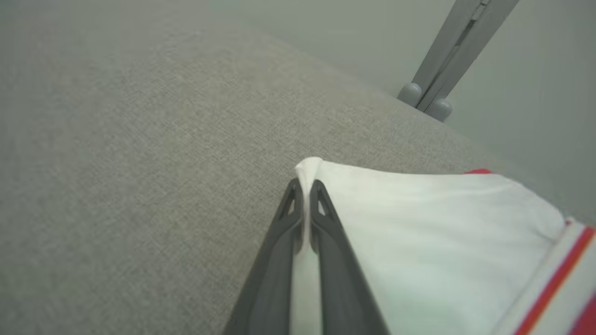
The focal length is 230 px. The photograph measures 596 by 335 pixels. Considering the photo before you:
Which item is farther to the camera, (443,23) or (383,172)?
(443,23)

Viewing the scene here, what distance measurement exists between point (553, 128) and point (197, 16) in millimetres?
580

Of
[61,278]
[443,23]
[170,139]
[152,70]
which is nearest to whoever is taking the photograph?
[61,278]

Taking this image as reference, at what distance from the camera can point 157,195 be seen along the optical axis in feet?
0.43

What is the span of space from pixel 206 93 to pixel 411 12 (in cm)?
39.9

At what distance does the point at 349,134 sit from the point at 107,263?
0.17m

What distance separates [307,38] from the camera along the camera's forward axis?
0.54m

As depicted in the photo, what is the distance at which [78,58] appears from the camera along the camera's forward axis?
197 mm

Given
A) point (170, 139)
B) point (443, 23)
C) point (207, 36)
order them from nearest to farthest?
point (170, 139), point (207, 36), point (443, 23)

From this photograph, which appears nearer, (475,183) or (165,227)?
(165,227)

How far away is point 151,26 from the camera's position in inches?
9.52

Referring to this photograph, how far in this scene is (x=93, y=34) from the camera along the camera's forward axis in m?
0.22

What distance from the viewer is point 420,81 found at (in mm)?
459

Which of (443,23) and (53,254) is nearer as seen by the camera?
(53,254)

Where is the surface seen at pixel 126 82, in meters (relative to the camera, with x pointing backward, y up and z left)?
(-0.184, 0.068, 0.139)

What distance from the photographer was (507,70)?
36.4 centimetres

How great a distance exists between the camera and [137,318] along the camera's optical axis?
100 millimetres

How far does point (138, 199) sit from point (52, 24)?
262 mm

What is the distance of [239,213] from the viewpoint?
13.2 cm

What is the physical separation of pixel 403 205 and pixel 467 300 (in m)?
0.06

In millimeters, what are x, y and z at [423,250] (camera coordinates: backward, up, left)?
(-131, -48, -73)

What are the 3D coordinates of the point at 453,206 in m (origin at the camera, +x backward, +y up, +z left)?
(-0.148, -0.027, -0.103)

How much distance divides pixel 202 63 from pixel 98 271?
181 millimetres
